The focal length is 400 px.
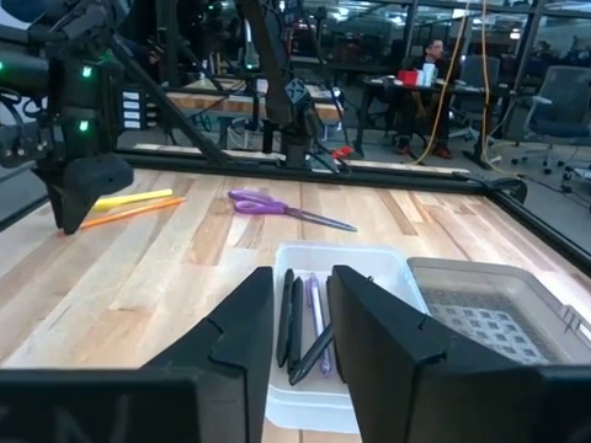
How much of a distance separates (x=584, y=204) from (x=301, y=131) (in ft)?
11.381

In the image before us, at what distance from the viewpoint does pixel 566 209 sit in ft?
10.417

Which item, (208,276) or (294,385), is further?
(208,276)

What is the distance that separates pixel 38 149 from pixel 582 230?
324.8 centimetres

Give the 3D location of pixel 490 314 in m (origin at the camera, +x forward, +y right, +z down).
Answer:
(0.391, 0.185, 0.088)

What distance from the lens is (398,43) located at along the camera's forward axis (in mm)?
3659

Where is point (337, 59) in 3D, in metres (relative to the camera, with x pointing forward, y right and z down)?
(3.728, 0.388, -1.498)

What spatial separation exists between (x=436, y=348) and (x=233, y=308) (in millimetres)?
37

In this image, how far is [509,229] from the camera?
605 millimetres

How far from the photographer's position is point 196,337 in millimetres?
67

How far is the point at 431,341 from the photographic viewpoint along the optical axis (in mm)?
68

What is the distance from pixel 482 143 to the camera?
12.040 ft

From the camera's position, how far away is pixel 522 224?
0.626m

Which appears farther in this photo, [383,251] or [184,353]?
[383,251]

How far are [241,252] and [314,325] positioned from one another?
14.6 centimetres

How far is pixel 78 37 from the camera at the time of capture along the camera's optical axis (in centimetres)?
39.4

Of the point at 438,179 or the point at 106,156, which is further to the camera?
the point at 438,179
